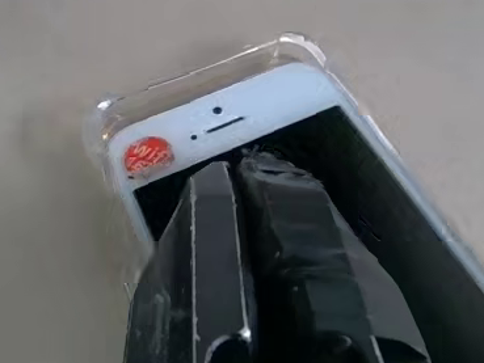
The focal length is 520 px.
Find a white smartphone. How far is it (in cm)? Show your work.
Pixel: (154, 155)
Edge pixels: (121, 199), (304, 63)
Size in pixels = sqrt((304 - 121)^2 + (199 - 63)^2) = 228 px
Real size ≈ 5.0 cm
Depth = focal length * real size / size in pixels = 520 * 5.0 / 228 = 11.4 cm
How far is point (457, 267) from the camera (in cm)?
9.7
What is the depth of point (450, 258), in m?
0.098
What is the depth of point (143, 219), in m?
0.106
